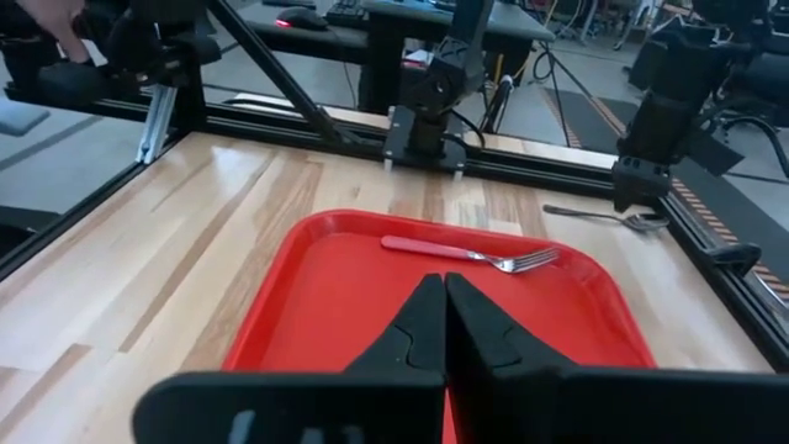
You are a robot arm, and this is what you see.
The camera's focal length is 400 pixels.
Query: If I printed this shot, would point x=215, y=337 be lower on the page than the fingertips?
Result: Yep.
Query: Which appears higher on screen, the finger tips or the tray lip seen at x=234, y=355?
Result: The finger tips are higher in the 2D image.
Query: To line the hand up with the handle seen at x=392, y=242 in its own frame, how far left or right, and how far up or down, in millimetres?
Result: You'd move 17mm left and 122mm down.
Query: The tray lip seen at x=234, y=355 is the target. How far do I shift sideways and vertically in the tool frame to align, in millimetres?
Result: The gripper should go 128mm left and 133mm down.
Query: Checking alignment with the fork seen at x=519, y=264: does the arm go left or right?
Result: I'd say right.
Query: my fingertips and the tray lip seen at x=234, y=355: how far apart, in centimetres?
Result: About 23.1cm.
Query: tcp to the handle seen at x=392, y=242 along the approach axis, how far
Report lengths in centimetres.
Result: 32.1cm or so.
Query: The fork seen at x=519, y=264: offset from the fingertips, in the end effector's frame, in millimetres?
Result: Shift 127mm right, 145mm down and 313mm forward.
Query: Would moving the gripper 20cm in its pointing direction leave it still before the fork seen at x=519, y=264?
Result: Yep.
